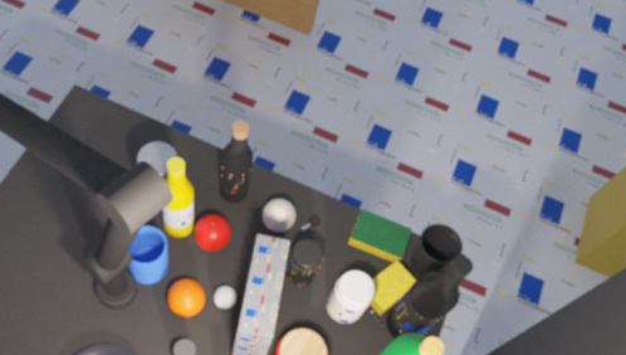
Can you see whether pixel (21, 52) or the ball at (279, 215) is farther from the camera?
A) the ball at (279, 215)
B) pixel (21, 52)
B
Measure the ball at (279, 215) to the jar at (303, 262), straight line.
A) 0.07 m
B) 0.21 m
C) 0.12 m
D) 0.34 m
C
Say whether the jar at (303, 262) is located less than 3 m from the camera that shot this.
A) No
B) Yes
B
